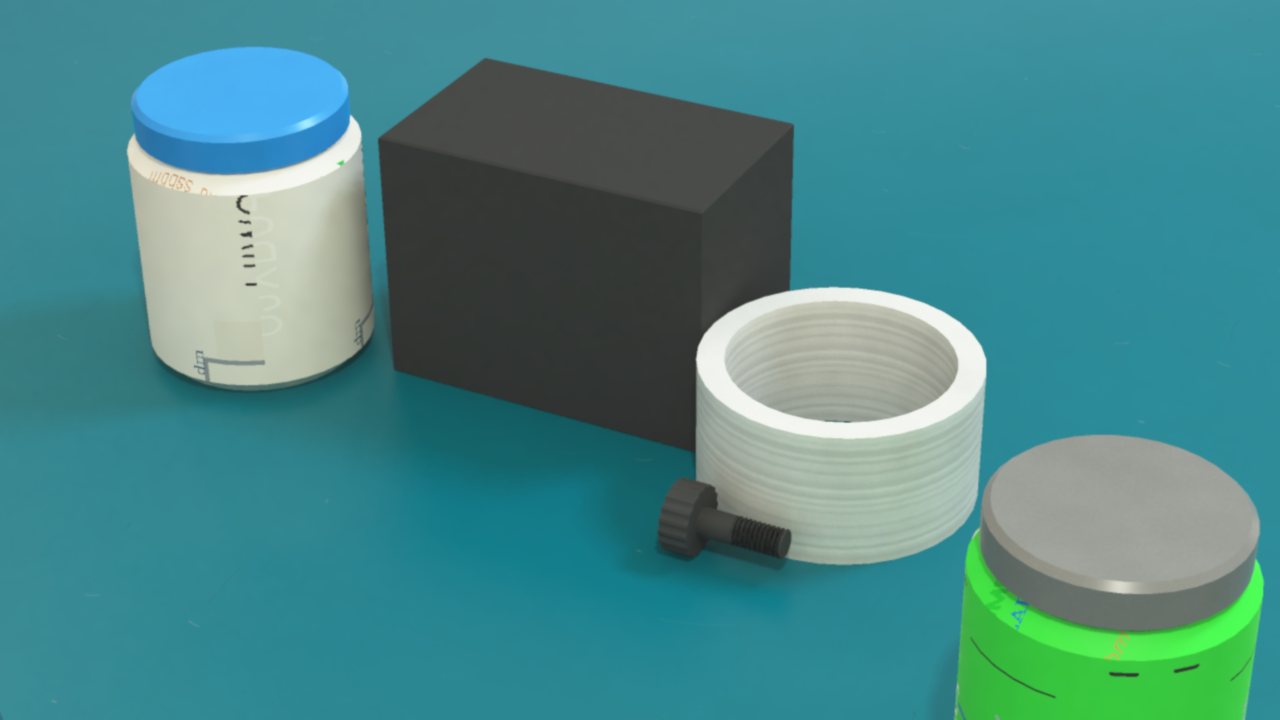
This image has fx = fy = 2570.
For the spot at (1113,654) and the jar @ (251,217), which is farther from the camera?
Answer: Of the spot at (1113,654) and the jar @ (251,217), the more distant from the viewpoint is the jar @ (251,217).
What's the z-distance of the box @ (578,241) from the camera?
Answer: The photo places the box @ (578,241) at a depth of 33.6 inches.
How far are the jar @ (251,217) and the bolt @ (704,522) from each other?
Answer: The vector from the jar @ (251,217) to the bolt @ (704,522) has a length of 7.5 inches.
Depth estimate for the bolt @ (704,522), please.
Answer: In this image, the depth of the bolt @ (704,522) is roughly 32.0 inches.
